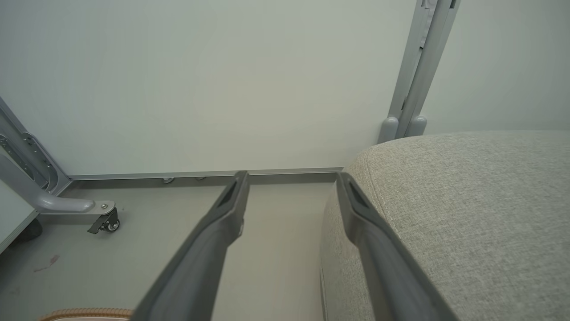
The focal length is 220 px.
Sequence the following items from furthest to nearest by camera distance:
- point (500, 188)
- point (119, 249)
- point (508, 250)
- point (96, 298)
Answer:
point (119, 249) > point (96, 298) > point (500, 188) > point (508, 250)

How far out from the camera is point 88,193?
2.241ft

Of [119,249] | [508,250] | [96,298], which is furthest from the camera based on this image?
[119,249]

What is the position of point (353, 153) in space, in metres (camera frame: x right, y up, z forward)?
(0.188, 0.019, 0.593)

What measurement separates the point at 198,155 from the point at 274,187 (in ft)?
0.79

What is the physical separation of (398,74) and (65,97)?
0.76 m

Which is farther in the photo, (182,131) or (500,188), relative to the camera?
(182,131)

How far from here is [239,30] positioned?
412 mm

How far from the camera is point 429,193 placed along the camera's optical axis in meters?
0.20

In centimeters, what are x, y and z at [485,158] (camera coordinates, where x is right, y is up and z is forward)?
(20.5, 0.2, 21.6)

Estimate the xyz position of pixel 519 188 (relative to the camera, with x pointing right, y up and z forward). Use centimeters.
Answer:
(20.3, -2.5, 17.9)

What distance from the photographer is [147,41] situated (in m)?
0.42

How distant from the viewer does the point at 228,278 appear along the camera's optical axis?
47.1cm

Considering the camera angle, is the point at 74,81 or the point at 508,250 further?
the point at 74,81

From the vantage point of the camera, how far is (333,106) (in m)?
0.51

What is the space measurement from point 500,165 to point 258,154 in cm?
48.2

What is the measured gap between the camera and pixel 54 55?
1.403 feet

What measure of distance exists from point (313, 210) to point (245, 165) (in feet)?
0.75

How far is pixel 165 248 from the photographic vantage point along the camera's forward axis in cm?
53.0

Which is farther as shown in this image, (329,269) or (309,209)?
(309,209)

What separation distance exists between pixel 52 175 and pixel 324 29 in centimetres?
84.3

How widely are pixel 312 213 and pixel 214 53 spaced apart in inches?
17.73

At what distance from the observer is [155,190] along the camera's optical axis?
2.257 feet
